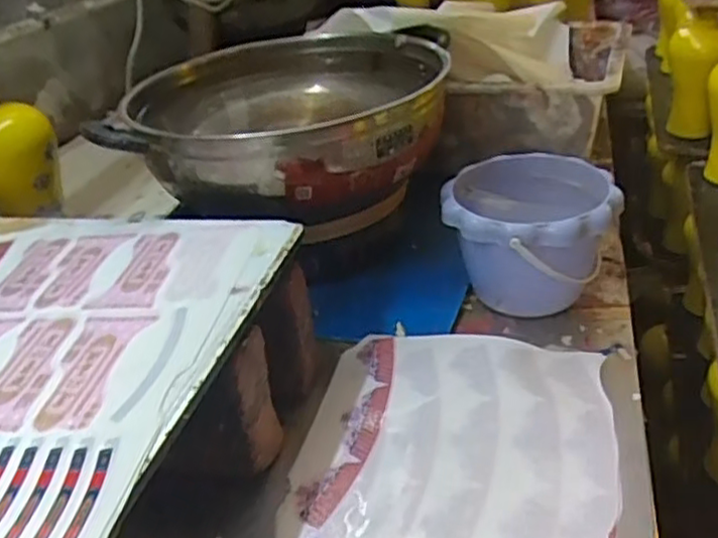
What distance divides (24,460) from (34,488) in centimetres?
2.6

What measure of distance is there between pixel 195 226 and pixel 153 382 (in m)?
0.20

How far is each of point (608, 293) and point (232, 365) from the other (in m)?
0.40

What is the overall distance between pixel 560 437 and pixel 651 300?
83.3cm

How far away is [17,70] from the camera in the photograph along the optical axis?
3.629 ft

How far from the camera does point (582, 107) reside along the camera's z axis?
0.85 meters

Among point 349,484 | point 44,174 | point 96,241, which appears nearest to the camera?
point 349,484

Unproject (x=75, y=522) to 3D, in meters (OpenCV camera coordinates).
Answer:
(-0.140, 0.125, 0.345)

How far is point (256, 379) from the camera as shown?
0.49 m

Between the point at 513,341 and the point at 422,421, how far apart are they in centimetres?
12.7

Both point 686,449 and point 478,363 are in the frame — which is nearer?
point 478,363

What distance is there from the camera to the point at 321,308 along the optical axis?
0.70 meters

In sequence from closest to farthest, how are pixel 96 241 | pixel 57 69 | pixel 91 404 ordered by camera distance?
pixel 91 404 < pixel 96 241 < pixel 57 69

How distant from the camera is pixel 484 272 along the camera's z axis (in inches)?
25.54

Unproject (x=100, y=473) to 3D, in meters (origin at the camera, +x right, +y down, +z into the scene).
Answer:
(-0.137, 0.109, 0.371)

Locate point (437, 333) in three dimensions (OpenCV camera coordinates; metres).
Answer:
(0.073, 0.060, 0.646)

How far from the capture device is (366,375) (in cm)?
61.4

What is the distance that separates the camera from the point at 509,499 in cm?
48.5

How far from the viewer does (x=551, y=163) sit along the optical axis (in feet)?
2.30

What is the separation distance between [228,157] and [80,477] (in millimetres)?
308

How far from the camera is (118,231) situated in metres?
0.61

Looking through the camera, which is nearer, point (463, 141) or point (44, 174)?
point (44, 174)

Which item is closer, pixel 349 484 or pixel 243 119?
pixel 349 484
